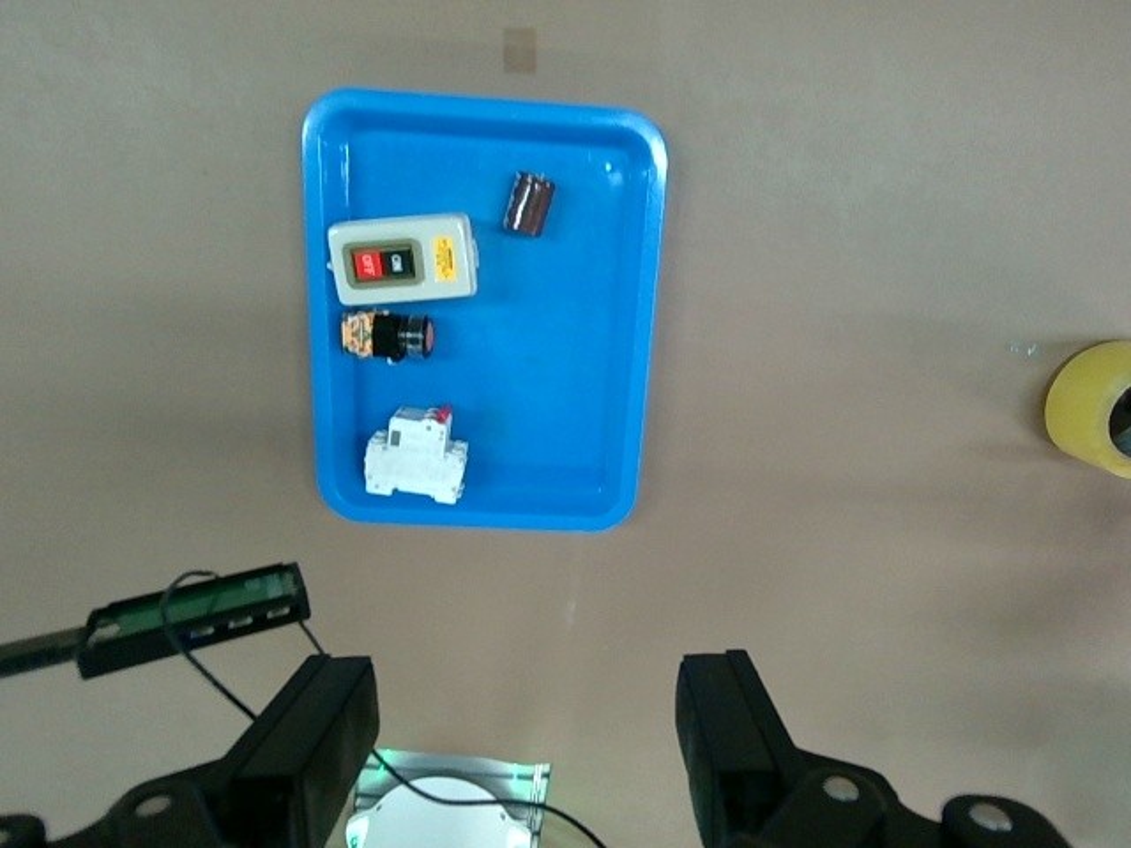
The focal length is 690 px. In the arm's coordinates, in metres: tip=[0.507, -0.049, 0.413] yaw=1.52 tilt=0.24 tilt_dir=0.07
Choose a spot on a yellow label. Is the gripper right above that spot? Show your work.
Yellow label: at (442, 246)
Where the gripper would land: (542, 345)
Gap right in the picture ≈ -0.068 m
Gap up in the picture ≈ 0.083 m
Picture right, in the arm's axes = (cos(yaw), sin(yaw)) = (cos(1.52), sin(1.52)) = (0.051, 0.999)
Picture up, in the arm's axes = (-sin(yaw), cos(yaw)) = (-0.999, 0.051)
Move = gap right × picture right + gap up × picture up = -0.068 × (0.051, 0.999) + 0.083 × (-0.999, 0.051) = (-0.086, -0.064) m
Target = tip + move = (0.507, -0.049) + (-0.086, -0.064) = (0.421, -0.113) m
Length of the move = √((-0.086)² + (-0.064)²) = 0.107 m
Lined up (within 0.02 m)? 0.107 ≥ 0.02, so no
